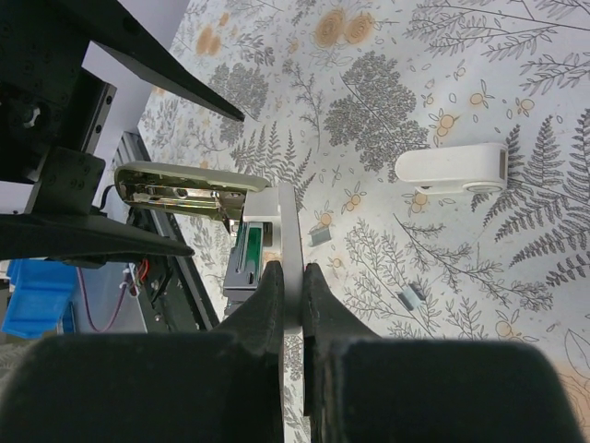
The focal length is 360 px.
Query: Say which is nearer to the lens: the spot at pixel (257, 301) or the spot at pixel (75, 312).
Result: The spot at pixel (257, 301)
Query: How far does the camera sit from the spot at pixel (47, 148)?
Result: 19.7 centimetres
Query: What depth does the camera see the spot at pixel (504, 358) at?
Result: 3.2 centimetres
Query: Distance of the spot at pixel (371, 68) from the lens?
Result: 32.4 centimetres
